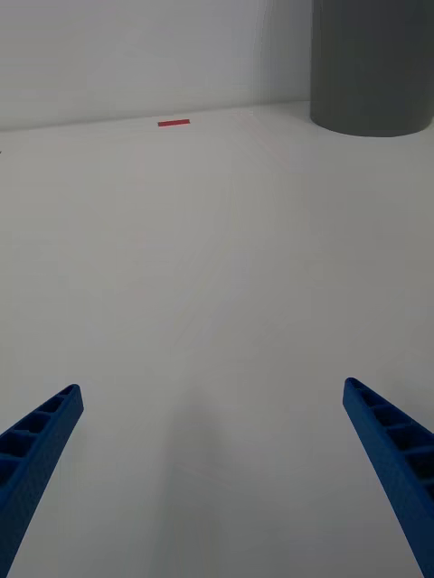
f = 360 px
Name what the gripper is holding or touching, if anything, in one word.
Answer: Nothing
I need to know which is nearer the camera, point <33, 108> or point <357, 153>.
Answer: Point <357, 153>.
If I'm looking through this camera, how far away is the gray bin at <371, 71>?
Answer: ~39.1 centimetres.
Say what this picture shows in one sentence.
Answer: A mostly bare white surface is seen between two blue gripper fingers, with part of a dark gray rounded object at the back right.
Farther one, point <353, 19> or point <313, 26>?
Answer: Point <313, 26>.
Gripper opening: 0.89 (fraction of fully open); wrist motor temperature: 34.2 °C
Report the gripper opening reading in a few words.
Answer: 0.89 of fully open
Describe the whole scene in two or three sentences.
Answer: Two blue, ribbed gripper fingers reach in from the lower left and lower right over a plain white surface. A dark gray, rounded object stands at the upper right, cut off by the edge of the picture. A small red strip lies near the back, where the surface meets a pale wall.
